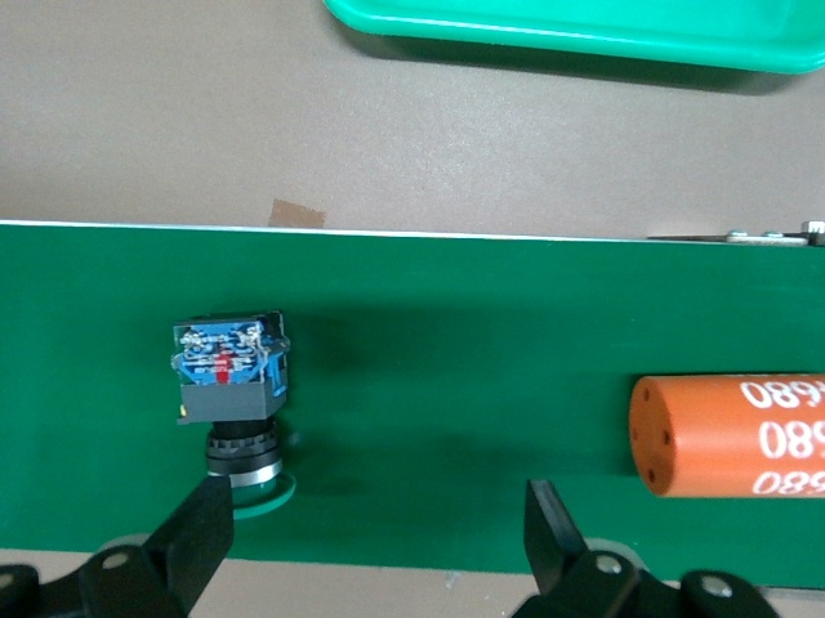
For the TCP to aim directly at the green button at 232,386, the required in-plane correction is 54 mm to the left and 31 mm up.
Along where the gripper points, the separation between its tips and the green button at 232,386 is 18 mm.
